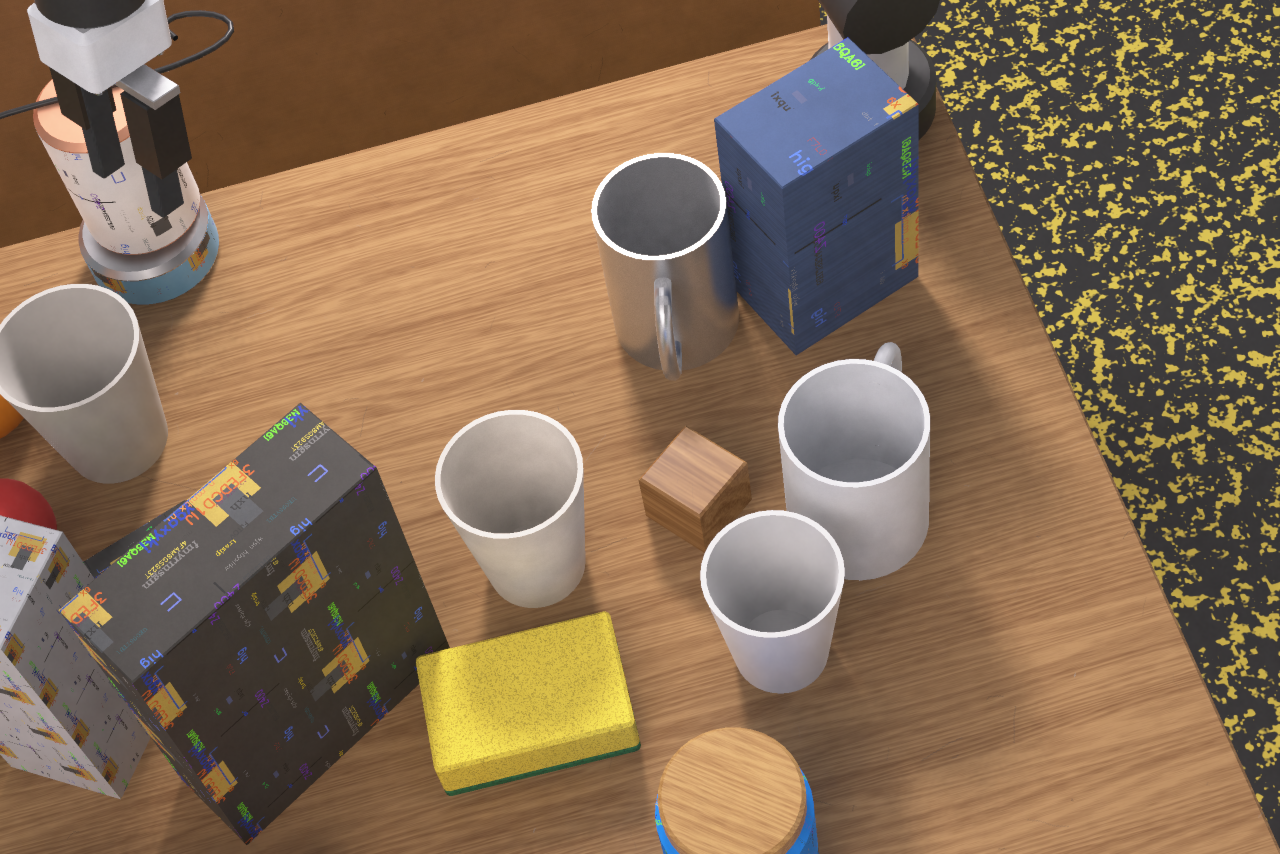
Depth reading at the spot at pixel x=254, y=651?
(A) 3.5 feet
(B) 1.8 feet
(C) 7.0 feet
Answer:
A
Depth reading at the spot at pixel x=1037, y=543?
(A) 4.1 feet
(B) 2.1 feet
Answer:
A
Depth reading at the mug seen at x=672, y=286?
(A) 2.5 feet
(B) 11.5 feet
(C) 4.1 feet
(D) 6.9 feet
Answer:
C
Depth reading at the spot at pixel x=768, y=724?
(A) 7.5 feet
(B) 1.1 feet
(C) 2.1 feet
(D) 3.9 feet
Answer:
D
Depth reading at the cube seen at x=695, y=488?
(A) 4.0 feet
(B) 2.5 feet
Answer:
A
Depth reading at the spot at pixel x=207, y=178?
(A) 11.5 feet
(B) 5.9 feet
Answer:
B
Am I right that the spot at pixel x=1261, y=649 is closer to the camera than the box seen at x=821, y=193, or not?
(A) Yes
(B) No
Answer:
B
